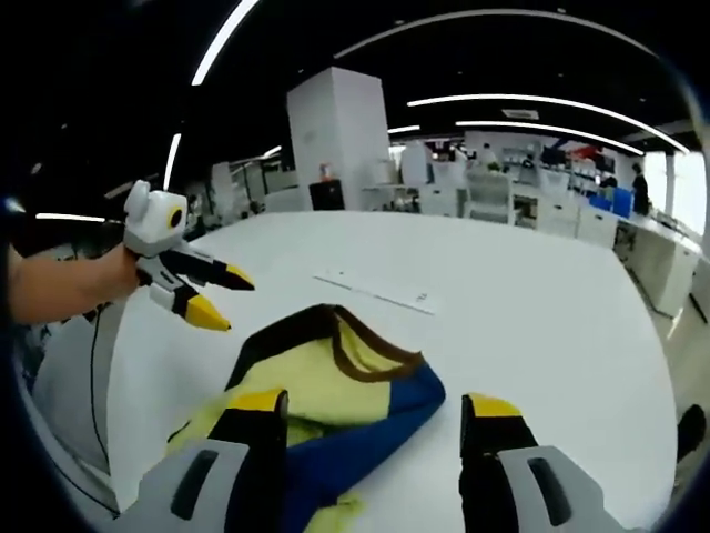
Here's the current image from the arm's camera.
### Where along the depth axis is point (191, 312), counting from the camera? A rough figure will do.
The distance from the camera to point (191, 312) is 17 centimetres.

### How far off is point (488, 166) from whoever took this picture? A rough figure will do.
The camera sees point (488, 166) at a depth of 418 centimetres.

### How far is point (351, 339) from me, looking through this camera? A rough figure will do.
Seen from the camera, point (351, 339) lies at a depth of 29 centimetres.

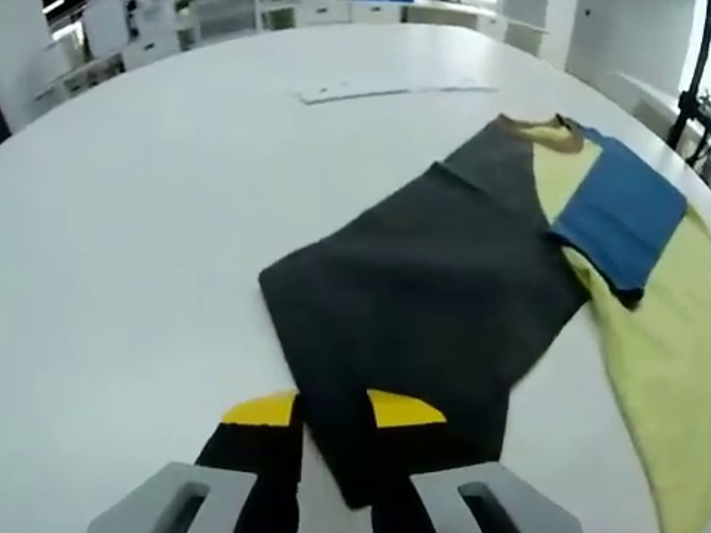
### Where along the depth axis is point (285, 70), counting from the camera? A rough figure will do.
The distance from the camera to point (285, 70) is 40 centimetres.

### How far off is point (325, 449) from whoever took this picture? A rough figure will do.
The camera sees point (325, 449) at a depth of 11 centimetres.

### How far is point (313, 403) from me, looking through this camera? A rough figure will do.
Seen from the camera, point (313, 403) lies at a depth of 13 centimetres.

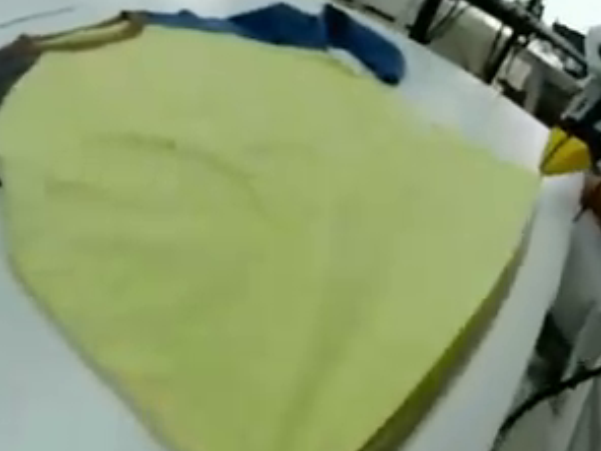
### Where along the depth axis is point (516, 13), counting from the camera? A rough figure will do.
The distance from the camera to point (516, 13) is 65 centimetres.

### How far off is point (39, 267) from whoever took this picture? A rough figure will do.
The camera sees point (39, 267) at a depth of 16 centimetres.

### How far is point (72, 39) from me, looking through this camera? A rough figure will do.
Seen from the camera, point (72, 39) lies at a depth of 33 centimetres.

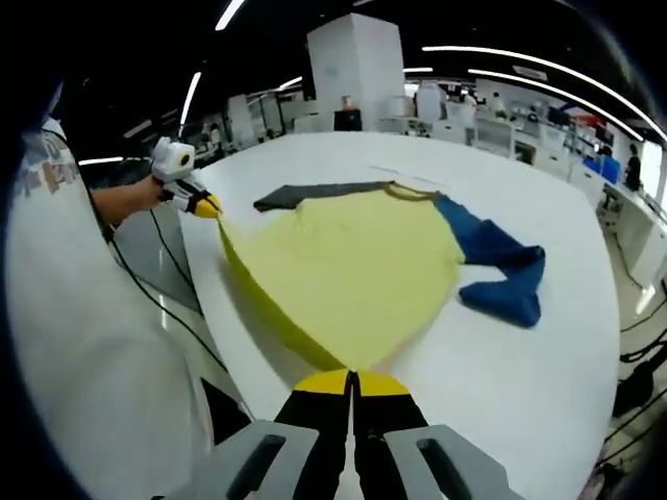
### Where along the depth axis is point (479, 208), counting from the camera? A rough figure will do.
The distance from the camera to point (479, 208) is 37 centimetres.

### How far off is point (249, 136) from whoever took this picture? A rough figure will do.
The camera sees point (249, 136) at a depth of 441 centimetres.

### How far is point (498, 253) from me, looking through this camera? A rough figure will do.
Seen from the camera, point (498, 253) lies at a depth of 26 centimetres.

